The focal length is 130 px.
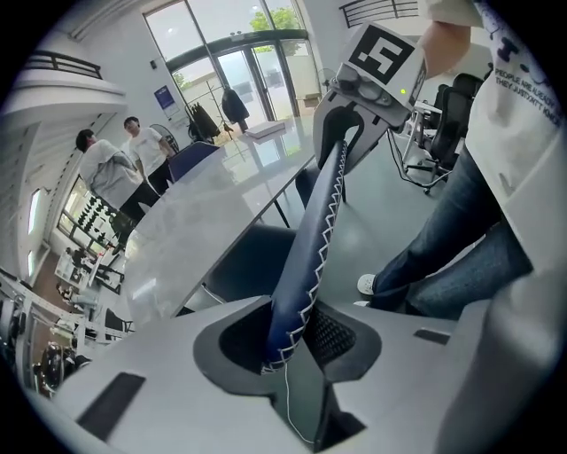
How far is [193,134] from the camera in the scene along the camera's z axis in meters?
2.277

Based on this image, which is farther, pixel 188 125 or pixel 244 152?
pixel 188 125

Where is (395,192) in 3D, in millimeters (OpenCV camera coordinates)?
(1143, -370, 1100)

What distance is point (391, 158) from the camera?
1.444 m

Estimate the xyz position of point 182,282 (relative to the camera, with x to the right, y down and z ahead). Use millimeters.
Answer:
(-179, 95, 195)

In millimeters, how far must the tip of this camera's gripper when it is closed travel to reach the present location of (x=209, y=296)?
1174

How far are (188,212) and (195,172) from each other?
0.363 m

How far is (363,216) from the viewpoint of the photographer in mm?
1053

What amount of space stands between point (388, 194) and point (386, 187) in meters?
0.118

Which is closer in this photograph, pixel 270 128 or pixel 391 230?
pixel 270 128

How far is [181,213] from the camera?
0.346 m

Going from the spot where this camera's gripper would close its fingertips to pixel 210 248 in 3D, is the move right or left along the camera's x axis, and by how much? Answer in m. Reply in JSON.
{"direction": "left", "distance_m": 0.140}

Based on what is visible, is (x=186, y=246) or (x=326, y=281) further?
(x=326, y=281)

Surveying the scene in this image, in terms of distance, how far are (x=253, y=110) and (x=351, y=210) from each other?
3.661 metres

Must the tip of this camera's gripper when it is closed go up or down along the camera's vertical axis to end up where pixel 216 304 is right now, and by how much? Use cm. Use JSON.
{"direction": "down", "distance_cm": 54.8}

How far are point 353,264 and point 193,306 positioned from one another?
133.8 centimetres

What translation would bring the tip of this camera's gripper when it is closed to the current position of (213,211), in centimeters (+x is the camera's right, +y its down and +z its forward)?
(-17.3, -9.5, 18.4)

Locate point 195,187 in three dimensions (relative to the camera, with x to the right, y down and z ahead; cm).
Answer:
(-32.2, -15.3, 42.8)

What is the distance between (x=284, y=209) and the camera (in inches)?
52.73

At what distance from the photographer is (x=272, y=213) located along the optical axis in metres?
1.340

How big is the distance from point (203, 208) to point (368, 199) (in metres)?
1.333

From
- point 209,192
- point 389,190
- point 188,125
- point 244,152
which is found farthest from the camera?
point 188,125

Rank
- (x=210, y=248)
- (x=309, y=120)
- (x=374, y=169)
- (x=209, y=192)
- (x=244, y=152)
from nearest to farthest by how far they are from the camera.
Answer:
(x=210, y=248) < (x=209, y=192) < (x=244, y=152) < (x=309, y=120) < (x=374, y=169)

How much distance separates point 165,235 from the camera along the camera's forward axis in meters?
0.305

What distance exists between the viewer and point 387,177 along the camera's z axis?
4.094ft

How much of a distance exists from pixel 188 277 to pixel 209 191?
26.5cm

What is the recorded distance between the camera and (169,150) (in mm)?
1864
